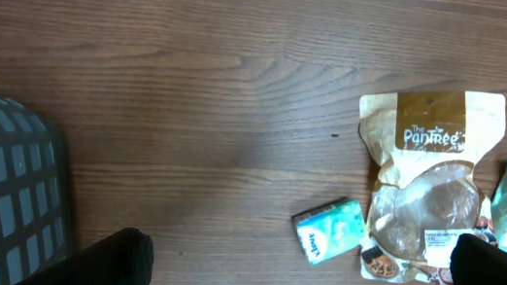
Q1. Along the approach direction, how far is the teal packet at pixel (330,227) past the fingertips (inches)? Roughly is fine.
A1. 8 in

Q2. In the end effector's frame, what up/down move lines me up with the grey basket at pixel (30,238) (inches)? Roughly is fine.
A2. Down by 4 in

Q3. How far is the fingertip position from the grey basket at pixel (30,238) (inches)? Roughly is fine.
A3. 10 in

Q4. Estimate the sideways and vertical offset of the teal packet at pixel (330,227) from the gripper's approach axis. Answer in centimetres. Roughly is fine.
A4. Right by 3 cm; down by 17 cm

